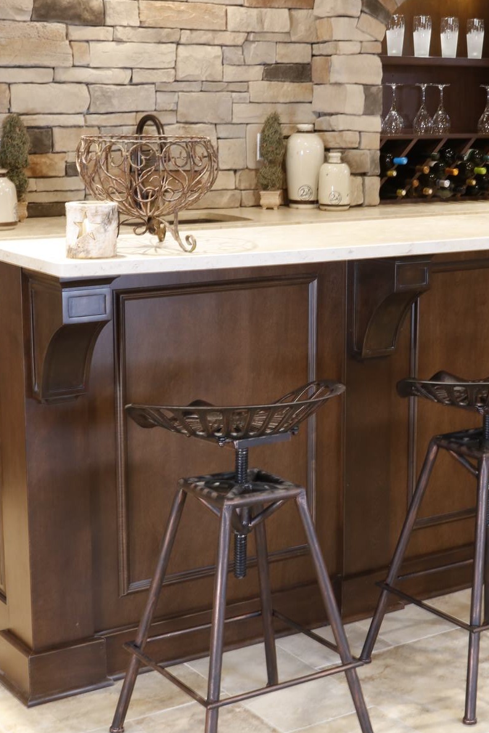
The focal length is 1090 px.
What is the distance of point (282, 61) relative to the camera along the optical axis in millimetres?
5792

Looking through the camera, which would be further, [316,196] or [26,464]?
[316,196]

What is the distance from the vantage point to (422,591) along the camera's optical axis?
3.42m

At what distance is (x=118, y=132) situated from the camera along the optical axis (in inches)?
213

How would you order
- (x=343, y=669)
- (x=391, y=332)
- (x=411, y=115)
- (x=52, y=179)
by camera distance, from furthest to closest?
(x=411, y=115) > (x=52, y=179) > (x=391, y=332) > (x=343, y=669)

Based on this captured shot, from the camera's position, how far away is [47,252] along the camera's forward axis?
252 cm

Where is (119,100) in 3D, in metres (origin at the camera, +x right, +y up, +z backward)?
(-0.62, 1.32, -5.33)

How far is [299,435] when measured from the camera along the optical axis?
121 inches

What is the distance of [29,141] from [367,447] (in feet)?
8.79

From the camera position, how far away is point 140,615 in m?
2.92

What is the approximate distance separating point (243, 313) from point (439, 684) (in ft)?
3.63

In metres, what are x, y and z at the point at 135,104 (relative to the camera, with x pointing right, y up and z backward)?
(-0.54, 1.31, -5.39)

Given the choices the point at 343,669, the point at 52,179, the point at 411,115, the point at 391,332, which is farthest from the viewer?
the point at 411,115

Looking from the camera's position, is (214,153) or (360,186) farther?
(360,186)

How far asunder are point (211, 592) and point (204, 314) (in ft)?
2.57

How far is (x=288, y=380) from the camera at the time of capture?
303cm

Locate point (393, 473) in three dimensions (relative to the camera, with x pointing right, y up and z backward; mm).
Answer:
(447, -323, -3280)

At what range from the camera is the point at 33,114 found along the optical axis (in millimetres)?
5115

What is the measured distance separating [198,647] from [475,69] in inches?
178

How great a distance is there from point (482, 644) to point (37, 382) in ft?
4.83

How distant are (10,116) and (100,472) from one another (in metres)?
2.69

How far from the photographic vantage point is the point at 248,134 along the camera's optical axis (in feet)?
19.0
